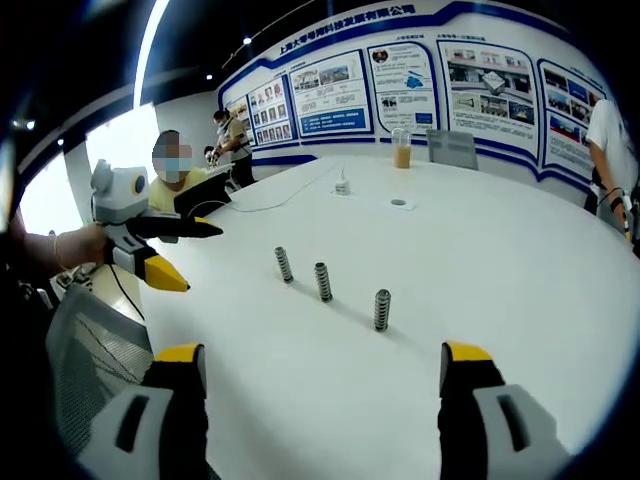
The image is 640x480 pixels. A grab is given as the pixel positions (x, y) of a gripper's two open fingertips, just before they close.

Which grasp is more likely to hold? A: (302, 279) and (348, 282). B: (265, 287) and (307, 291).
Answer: A

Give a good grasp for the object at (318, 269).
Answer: [[304, 287], [343, 279]]

